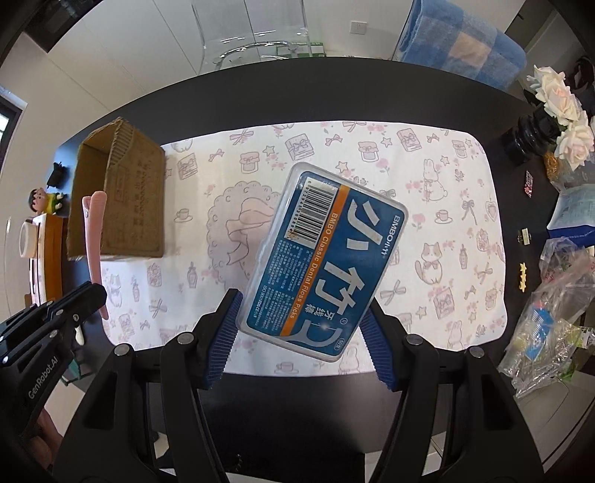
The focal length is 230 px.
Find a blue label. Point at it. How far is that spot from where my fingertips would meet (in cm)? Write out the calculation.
Where the fingertips would meet: pixel (299, 299), depth ≈ 12.9 cm
Blue label: pixel (337, 235), depth ≈ 9.4 cm
Ahead = object depth - fingertip depth = 9.4 - 12.9 = -3.5 cm
Right of the fingertips ≈ 1.5 cm
Down from the fingertips ≈ -3.7 cm
Distance = √(ahead² + right² + down²) = √((-3.5)² + 1.5² + (-3.7)²) = 5.3 cm
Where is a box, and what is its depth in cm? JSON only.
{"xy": [118, 161], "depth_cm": 22.5}
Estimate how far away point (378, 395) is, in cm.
28.1
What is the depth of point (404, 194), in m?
0.315
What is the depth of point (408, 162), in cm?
32.0
